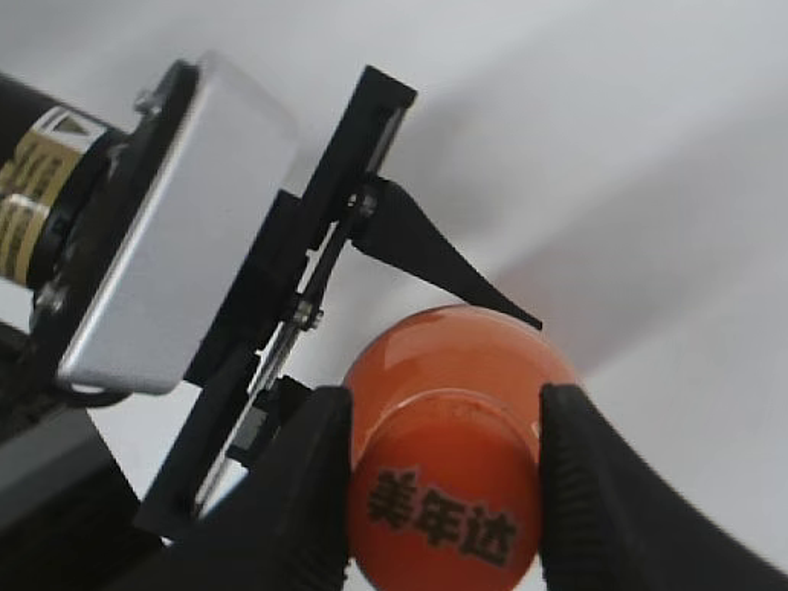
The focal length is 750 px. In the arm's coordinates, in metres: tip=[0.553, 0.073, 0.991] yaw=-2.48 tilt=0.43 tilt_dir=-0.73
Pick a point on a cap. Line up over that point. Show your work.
Cap: pixel (448, 524)
Where the gripper would land: (448, 445)
Error right in the image ≈ 0.000 m
Error up in the image ≈ -0.009 m
Image right, in the arm's axes = (cos(yaw), sin(yaw)) = (cos(-2.48), sin(-2.48)) = (-0.789, -0.614)
Image up, in the arm's axes = (-sin(yaw), cos(yaw)) = (0.614, -0.789)
Move = error right × image right + error up × image up = 0.000 × (-0.789, -0.614) + (-0.009) × (0.614, -0.789) = (-0.006, 0.007) m
New position = tip + move = (0.553, 0.073) + (-0.006, 0.007) = (0.547, 0.080) m
Distance to move = √((-0.006)² + 0.007²) = 0.009 m
Lined up already (within 0.02 m)? 0.009 < 0.02, so yes
